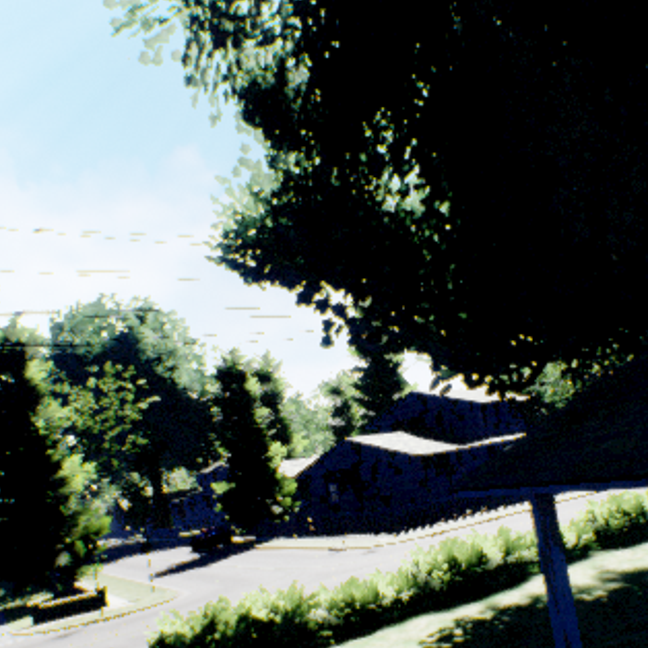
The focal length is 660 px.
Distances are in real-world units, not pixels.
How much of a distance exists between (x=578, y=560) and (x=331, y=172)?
45.9ft

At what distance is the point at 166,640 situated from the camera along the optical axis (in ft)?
47.1

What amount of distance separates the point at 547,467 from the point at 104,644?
768 inches

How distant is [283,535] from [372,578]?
115ft

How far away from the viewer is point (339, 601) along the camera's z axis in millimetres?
15920

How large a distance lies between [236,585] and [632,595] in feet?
61.9

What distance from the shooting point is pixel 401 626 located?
49.9ft

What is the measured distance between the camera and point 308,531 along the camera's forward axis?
45931 millimetres

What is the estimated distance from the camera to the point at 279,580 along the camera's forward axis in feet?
88.3

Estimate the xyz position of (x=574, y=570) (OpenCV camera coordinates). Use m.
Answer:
(7.30, 7.19, 17.61)

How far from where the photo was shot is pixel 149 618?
78.5 ft

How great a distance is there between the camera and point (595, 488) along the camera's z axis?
15.5ft

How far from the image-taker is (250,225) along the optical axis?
18.6m

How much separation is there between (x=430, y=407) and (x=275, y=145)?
42374 millimetres

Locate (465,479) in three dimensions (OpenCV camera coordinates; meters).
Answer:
(1.53, 1.69, 6.78)

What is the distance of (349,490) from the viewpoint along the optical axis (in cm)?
4967

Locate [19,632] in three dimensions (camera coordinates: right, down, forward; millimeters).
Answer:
(-11838, 12252, 25932)

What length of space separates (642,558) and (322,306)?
39.0 ft
